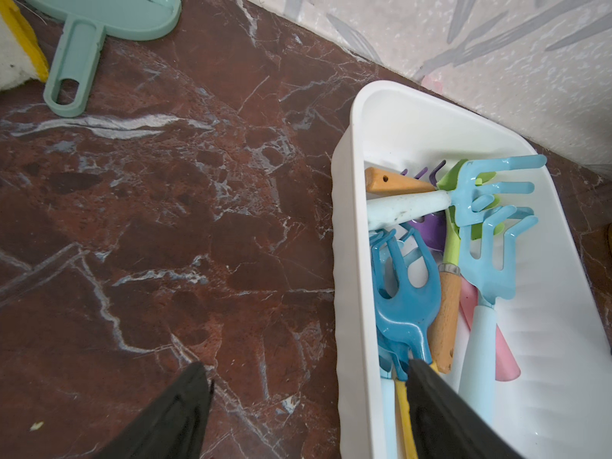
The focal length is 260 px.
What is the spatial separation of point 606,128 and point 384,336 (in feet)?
1.982

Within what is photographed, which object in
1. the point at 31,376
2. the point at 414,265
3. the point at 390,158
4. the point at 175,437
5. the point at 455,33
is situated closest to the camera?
the point at 175,437

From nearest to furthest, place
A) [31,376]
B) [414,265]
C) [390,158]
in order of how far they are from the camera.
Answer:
[31,376]
[414,265]
[390,158]

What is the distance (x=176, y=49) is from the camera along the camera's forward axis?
22.8 cm

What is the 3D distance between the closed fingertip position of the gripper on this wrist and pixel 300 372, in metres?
0.105

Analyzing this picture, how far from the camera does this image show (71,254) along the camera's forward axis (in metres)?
0.159

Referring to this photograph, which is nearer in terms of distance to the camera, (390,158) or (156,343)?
(156,343)

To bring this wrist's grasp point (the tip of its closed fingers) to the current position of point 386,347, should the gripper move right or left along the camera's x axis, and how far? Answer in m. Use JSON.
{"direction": "right", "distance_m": 0.061}

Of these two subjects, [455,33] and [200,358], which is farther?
[455,33]

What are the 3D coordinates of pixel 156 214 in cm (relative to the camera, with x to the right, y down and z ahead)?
(-10.6, -1.0, 18.3)

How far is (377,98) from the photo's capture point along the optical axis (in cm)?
20.8

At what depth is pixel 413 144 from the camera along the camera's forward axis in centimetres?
26.3

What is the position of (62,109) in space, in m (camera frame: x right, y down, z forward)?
(-0.163, -0.076, 0.173)

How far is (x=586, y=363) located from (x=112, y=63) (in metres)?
0.480

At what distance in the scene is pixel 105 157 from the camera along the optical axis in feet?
0.595

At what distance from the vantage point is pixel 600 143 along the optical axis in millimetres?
493

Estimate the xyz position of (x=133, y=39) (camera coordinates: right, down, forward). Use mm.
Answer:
(-144, -148, 214)

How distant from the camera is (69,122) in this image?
179mm

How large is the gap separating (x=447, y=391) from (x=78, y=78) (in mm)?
274

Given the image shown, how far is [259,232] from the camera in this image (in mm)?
207

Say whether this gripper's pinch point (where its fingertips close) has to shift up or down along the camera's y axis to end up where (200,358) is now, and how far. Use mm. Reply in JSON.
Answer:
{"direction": "down", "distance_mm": 28}

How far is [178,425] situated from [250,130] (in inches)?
8.20

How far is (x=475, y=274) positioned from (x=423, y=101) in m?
0.161

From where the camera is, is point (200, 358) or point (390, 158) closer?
point (200, 358)

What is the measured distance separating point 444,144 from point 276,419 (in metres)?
0.277

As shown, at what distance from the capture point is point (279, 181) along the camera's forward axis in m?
0.227

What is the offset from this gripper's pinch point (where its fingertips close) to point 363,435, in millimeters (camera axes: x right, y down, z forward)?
(31, 55, 45)
